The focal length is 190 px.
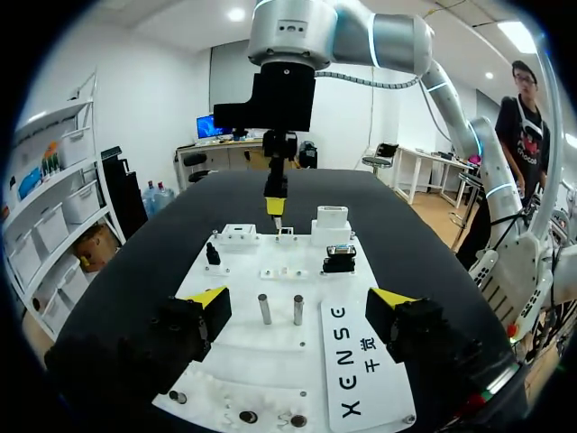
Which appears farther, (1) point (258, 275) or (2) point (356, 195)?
(2) point (356, 195)

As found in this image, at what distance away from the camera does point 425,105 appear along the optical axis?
1912 millimetres

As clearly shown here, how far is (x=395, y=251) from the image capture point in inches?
11.19

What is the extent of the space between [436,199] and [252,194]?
323.5 cm

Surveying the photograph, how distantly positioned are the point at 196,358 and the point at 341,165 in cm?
295.7

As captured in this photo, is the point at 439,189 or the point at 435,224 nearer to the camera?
the point at 435,224

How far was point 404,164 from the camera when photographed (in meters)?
2.502

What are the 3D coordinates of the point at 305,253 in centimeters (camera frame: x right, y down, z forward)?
(1.1, 4.8, 27.6)

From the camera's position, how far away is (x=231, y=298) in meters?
0.195

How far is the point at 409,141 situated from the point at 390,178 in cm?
67.2

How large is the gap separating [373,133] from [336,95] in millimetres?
816

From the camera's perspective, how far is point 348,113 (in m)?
2.450

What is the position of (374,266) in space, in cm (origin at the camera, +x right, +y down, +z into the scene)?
(11.2, 6.7, 25.4)

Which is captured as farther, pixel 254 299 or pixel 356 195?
pixel 356 195

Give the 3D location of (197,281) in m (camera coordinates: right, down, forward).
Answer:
(-0.130, 0.080, 0.215)

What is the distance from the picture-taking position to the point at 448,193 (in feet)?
9.174

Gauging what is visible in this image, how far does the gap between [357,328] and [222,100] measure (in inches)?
133.07

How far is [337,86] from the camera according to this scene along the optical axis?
228.1 centimetres

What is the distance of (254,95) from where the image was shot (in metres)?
0.160

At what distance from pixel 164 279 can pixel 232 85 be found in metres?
3.248

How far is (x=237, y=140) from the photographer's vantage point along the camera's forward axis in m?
2.264

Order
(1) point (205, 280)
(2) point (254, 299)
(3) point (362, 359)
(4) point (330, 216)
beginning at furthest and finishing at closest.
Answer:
(4) point (330, 216) → (1) point (205, 280) → (2) point (254, 299) → (3) point (362, 359)

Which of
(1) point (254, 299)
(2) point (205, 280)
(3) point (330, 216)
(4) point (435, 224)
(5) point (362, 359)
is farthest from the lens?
(4) point (435, 224)
